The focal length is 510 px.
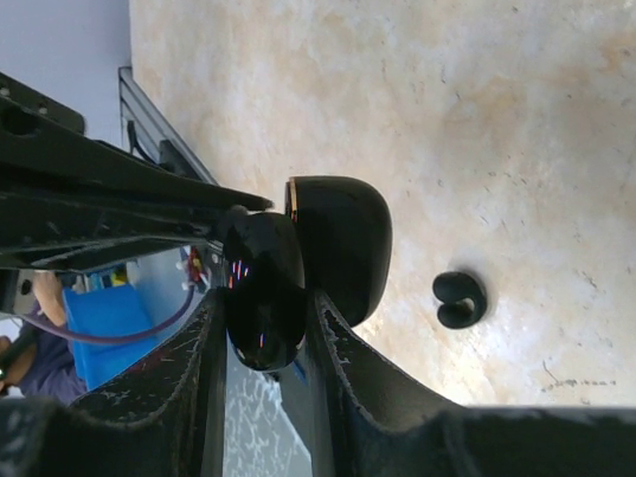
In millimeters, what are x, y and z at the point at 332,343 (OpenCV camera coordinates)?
(3, 22, 107)

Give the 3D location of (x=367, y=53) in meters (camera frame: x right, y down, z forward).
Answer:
(0.025, -0.093, 0.258)

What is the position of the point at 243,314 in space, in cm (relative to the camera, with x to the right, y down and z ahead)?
(-1.9, 1.9, 12.8)

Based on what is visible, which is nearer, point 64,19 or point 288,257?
point 288,257

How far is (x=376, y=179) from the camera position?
0.896ft

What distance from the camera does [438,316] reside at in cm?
23.6

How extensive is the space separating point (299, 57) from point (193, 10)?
7.21 inches

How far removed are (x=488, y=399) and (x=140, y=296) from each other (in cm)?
73.1

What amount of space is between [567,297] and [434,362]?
0.09 m

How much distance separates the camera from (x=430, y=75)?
0.742 ft

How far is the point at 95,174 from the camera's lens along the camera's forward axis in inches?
5.40

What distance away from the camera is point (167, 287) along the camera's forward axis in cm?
69.2

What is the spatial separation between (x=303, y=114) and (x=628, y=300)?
208mm

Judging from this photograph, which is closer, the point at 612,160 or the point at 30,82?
the point at 612,160

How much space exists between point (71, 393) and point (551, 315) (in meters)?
0.97

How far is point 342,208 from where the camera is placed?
13.8cm

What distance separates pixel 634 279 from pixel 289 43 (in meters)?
0.23

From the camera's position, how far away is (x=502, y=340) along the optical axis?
223 mm

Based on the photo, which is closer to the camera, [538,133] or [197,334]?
[197,334]

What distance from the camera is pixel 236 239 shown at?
0.420 ft

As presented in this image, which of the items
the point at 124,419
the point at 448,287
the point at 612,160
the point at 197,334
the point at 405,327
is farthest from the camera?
the point at 405,327

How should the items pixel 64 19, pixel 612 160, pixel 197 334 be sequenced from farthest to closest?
pixel 64 19 → pixel 612 160 → pixel 197 334

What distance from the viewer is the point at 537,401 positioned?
214 mm
